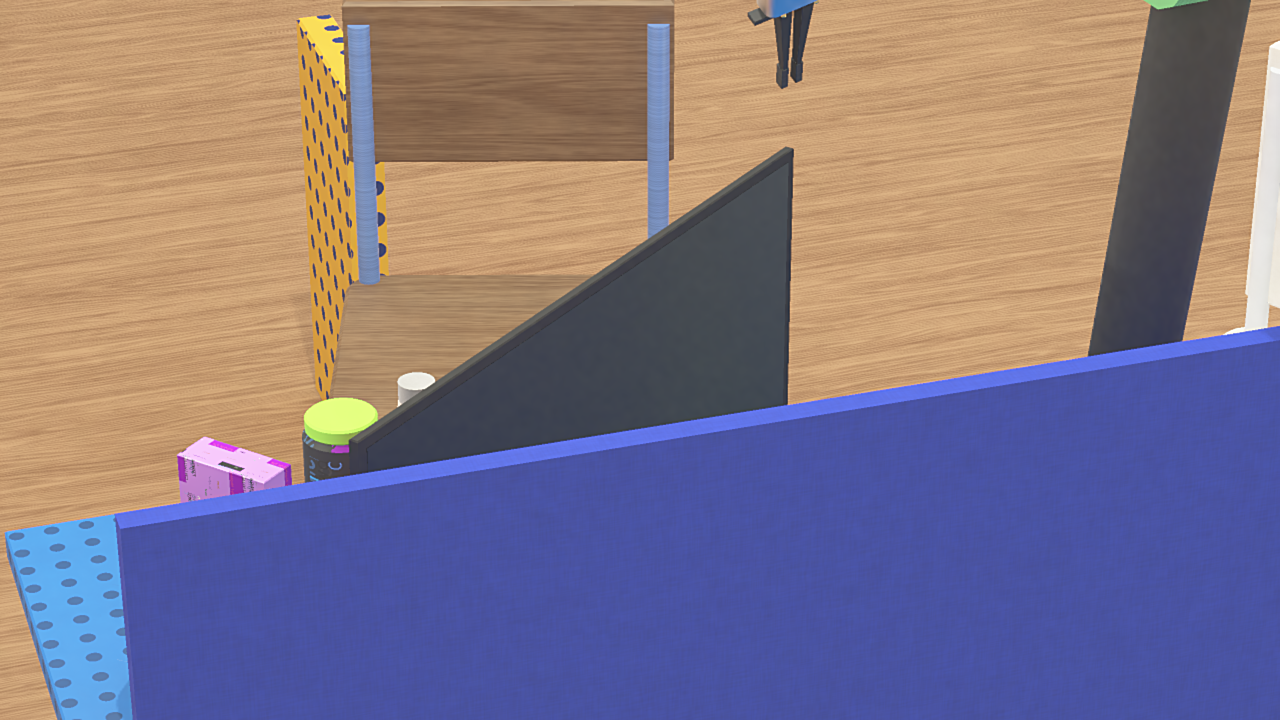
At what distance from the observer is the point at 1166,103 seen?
235.1 centimetres

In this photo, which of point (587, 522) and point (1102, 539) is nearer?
point (587, 522)

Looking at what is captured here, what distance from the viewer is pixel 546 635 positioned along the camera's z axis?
219.3 centimetres

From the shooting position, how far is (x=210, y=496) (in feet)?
9.05

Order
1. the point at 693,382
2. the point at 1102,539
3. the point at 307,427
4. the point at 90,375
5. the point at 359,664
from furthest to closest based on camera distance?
the point at 90,375 → the point at 307,427 → the point at 693,382 → the point at 1102,539 → the point at 359,664

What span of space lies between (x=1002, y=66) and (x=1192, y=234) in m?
3.70

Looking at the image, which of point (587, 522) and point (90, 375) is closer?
point (587, 522)

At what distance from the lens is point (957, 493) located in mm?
2251

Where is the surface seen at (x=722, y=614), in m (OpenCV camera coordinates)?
(0.057, 0.177, 2.233)

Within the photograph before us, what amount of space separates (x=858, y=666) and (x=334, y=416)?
814 mm

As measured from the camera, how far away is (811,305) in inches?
204.51

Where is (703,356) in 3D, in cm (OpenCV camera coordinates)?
(5.0, -0.3, 253.9)

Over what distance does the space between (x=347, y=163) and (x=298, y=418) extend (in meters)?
0.55

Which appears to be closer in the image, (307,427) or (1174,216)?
(1174,216)

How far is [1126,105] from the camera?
19.417ft

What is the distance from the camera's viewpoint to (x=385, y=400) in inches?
155.23

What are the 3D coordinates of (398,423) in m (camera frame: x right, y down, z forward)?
(-0.164, 0.043, 2.189)

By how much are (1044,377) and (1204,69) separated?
27.5cm

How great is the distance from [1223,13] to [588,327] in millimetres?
513

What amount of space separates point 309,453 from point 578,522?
83.6cm

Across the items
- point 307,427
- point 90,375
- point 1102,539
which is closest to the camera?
point 1102,539

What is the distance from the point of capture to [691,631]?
87.82 inches

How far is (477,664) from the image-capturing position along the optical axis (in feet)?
7.17
